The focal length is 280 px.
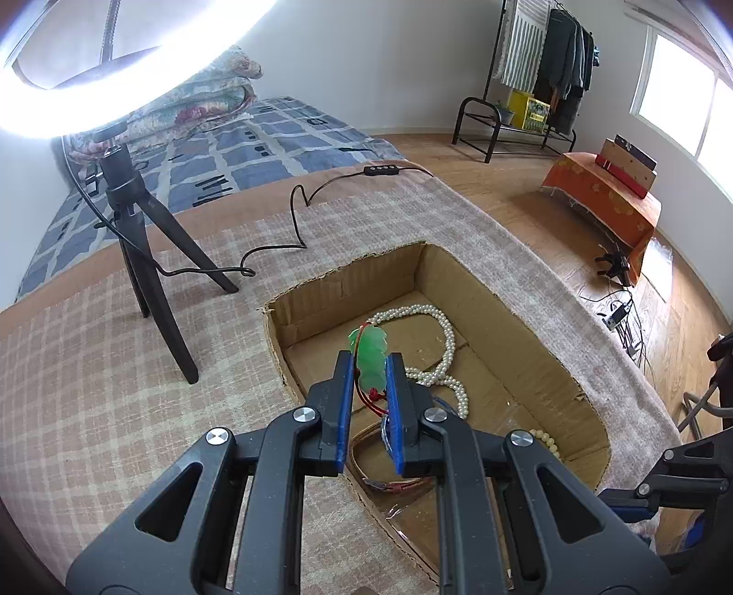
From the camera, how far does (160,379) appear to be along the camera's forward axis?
205mm

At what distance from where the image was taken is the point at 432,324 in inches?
10.44

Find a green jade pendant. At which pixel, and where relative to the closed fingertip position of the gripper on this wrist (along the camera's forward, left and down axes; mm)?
(371, 362), offset (-9, -2, -2)

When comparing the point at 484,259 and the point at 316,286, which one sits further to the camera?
the point at 484,259

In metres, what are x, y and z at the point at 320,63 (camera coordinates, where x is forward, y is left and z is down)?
(1.140, 0.252, -1.207)

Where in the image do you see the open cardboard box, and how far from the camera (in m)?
(463, 280), 0.243 m

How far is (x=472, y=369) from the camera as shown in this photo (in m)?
0.240

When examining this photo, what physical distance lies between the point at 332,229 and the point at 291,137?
49.0 centimetres

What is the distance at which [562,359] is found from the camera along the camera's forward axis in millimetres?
258

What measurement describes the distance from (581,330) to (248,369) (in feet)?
1.258

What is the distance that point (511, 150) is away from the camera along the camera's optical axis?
185.8 cm

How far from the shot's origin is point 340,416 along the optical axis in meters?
0.079

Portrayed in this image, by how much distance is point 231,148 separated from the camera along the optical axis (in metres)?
0.616

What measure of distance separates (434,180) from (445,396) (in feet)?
1.278

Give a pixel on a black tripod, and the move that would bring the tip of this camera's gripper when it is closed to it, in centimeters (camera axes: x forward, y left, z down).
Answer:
(158, 294), offset (4.6, 16.4, -3.0)

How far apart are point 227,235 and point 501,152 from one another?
206.2 centimetres

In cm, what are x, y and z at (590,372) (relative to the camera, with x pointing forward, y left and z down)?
(24.6, -26.3, 9.8)

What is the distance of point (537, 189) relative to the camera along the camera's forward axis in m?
1.396

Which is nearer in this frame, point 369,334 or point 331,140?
point 369,334

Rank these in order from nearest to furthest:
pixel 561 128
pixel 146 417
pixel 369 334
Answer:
pixel 369 334
pixel 146 417
pixel 561 128

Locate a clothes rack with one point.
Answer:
(541, 68)
